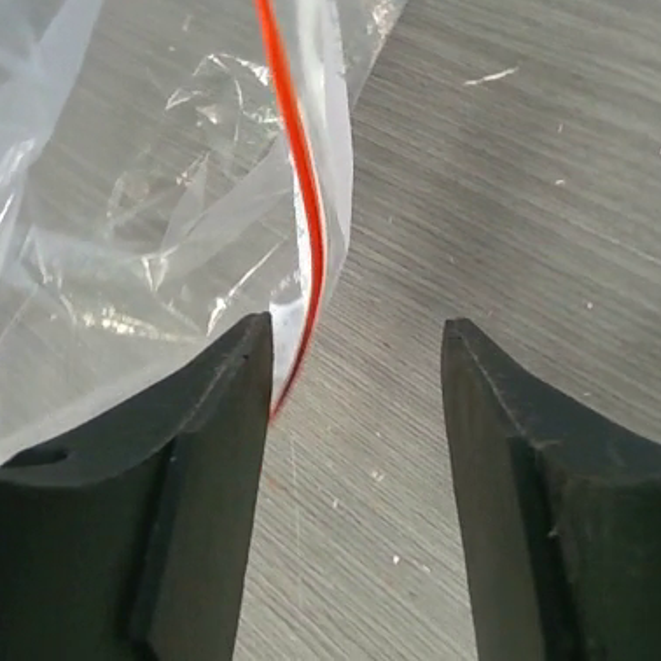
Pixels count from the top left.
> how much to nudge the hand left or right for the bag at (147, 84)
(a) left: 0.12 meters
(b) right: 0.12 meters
(a)
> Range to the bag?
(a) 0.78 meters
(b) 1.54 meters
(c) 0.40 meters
(c)
